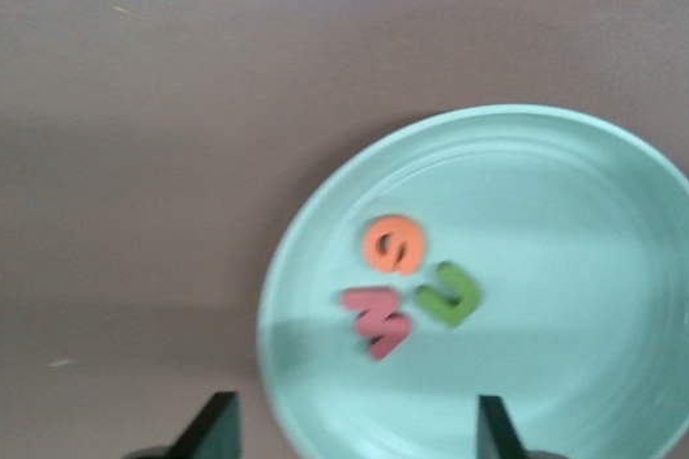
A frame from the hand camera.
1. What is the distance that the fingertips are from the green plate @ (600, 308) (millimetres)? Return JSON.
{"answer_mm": 129}
